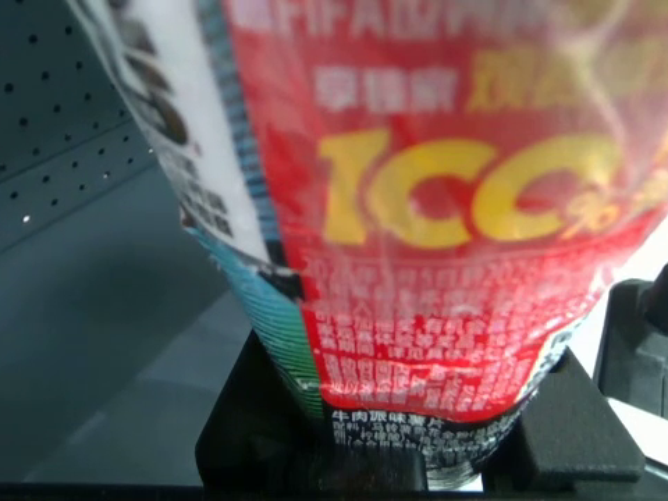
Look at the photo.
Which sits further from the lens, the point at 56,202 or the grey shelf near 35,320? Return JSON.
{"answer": "point at 56,202"}
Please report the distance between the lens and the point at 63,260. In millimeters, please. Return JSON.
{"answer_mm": 360}
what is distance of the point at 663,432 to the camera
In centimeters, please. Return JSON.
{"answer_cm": 41.6}
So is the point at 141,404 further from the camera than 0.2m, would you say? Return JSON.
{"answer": true}
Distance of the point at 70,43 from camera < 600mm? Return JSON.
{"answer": true}
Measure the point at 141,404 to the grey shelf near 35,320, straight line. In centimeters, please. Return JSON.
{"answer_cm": 10.1}
